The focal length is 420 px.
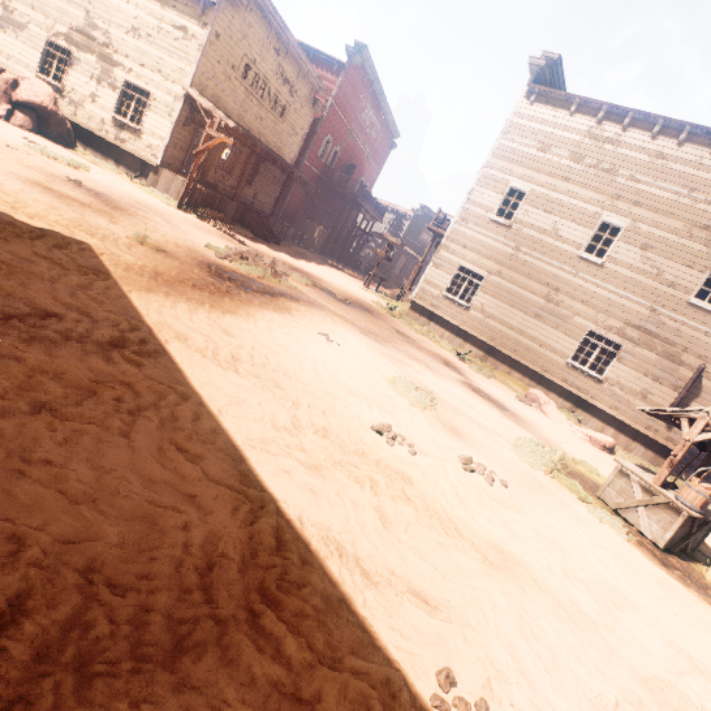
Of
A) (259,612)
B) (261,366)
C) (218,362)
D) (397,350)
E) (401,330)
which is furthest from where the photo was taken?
(401,330)

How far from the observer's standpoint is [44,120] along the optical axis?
15600mm

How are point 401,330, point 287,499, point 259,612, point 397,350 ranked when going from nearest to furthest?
1. point 259,612
2. point 287,499
3. point 397,350
4. point 401,330

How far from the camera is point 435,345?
15879mm

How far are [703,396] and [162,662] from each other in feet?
57.4

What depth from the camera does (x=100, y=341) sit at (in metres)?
4.10

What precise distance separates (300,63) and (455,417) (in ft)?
70.0

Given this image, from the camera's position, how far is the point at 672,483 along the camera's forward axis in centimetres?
710

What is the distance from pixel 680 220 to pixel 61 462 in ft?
61.1

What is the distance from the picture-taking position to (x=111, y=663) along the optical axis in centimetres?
178

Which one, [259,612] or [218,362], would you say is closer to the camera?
[259,612]

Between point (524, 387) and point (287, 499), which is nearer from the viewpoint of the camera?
point (287, 499)

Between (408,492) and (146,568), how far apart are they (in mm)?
2618

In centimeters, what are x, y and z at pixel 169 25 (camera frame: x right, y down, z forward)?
(-705, -1261, 1606)

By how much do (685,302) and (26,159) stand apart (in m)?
20.3

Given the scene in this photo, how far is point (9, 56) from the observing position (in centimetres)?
1796

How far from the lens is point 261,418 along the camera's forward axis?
166 inches

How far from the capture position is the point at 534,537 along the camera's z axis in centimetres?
461

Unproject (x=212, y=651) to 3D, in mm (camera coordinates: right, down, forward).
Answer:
(-661, 1382, 2004)

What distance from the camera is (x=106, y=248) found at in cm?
695

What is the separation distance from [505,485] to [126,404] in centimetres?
461

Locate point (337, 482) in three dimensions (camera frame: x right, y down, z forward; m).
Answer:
(-0.15, 1.16, 3.85)

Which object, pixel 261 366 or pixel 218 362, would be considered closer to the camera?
pixel 218 362
